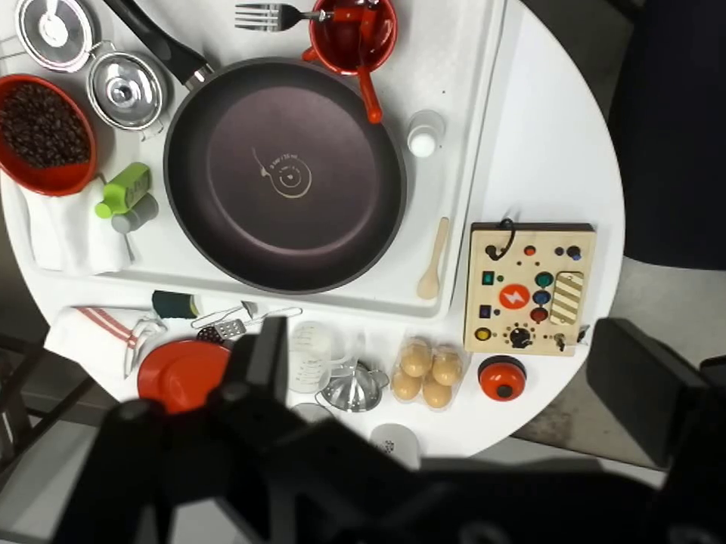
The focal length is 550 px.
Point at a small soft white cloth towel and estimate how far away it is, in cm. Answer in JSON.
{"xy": [97, 337], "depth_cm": 89.8}
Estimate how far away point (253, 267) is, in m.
0.78
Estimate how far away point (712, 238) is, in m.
0.83
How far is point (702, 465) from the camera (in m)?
0.09
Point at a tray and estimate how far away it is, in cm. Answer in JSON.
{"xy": [433, 76], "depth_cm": 64.7}
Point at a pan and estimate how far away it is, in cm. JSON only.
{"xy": [286, 171], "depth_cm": 74.0}
